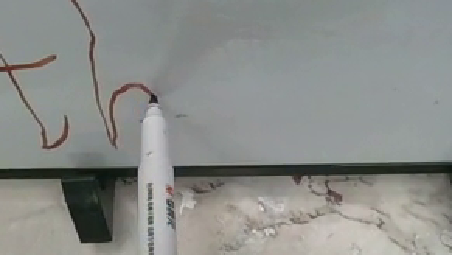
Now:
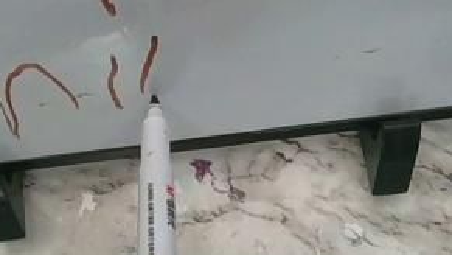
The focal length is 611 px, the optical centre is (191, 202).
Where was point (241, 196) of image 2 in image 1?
[338, 199]
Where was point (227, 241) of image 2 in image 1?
[323, 243]
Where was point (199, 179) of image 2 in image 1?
[297, 181]
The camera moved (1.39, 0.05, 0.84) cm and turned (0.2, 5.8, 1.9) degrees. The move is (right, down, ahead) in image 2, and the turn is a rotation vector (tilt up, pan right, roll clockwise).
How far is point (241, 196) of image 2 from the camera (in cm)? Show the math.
Match in image 1: (338, 199)
Lens distortion: small
Without the rotation = (338, 199) rotated by (-0.2, -5.8, -1.9) degrees = (274, 197)
Parallax in x = 274 - 241 = 33 px
Pixels from centre = 274 - 191 = 83 px
Depth = (focal length * move right - pixels from centre * move ahead) / parallax = (611 * 1.39 - 83 * 0.84) / 33 = (849.29 - 69.72) / 33 = 779.57 / 33 = 23.6 cm
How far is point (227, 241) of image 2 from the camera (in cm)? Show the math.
Match in image 1: (323, 243)
Lens distortion: small
Without the rotation = (323, 243) rotated by (-0.2, -5.8, -1.9) degrees = (261, 241)
Parallax in x = 261 - 227 = 34 px
Pixels from centre = 261 - 191 = 70 px
Depth = (focal length * move right - pixels from centre * move ahead) / parallax = (611 * 1.39 - 70 * 0.84) / 34 = (849.29 - 58.8) / 34 = 790.49 / 34 = 23.2 cm
